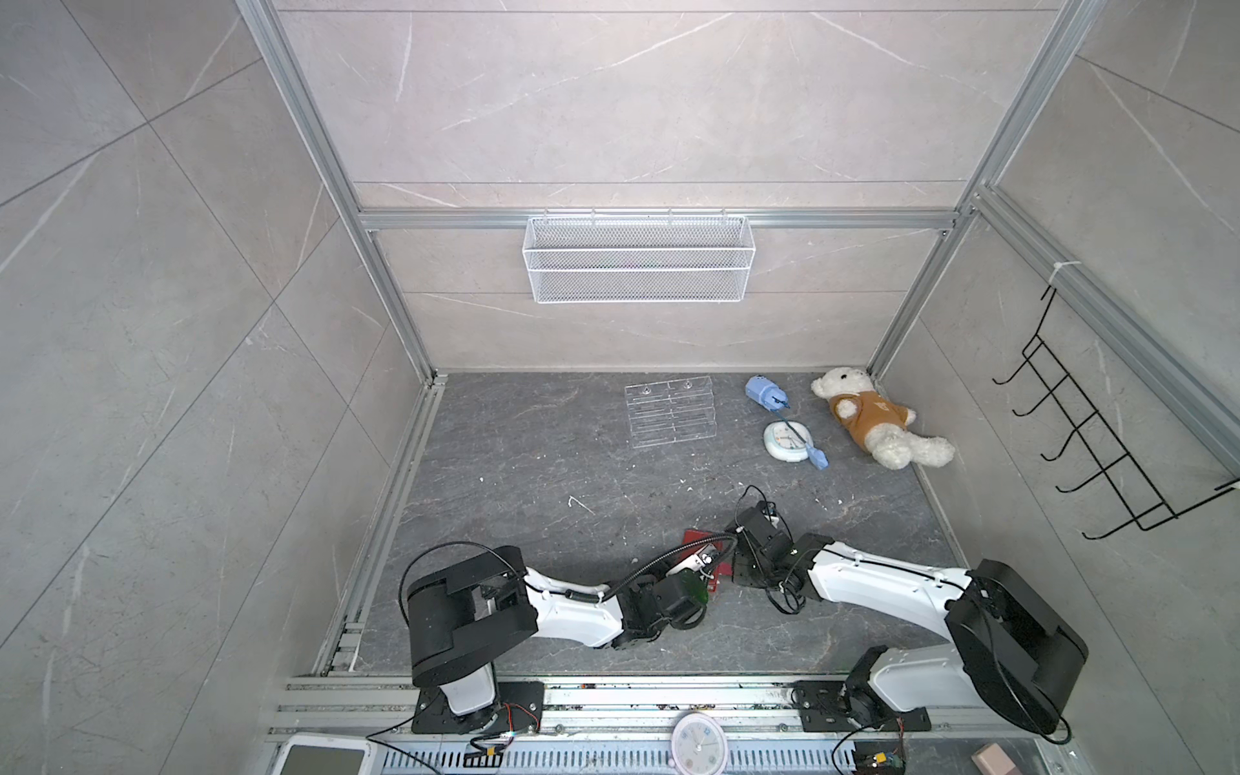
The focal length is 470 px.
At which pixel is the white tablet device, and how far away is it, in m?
(310, 754), 0.674 m
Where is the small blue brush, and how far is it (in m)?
(817, 456), 1.008 m
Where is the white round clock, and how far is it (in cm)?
(699, 743), 70.2 cm
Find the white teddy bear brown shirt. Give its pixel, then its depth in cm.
(883, 428), 100.9 cm
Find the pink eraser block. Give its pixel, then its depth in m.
(990, 759), 0.689 m
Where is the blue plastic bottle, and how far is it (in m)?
(768, 393), 1.105 m
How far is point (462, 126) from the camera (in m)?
0.821
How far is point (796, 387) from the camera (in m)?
1.199
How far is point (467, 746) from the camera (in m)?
0.720
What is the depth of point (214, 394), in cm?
63.3
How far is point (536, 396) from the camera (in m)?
1.187
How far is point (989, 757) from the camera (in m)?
0.692
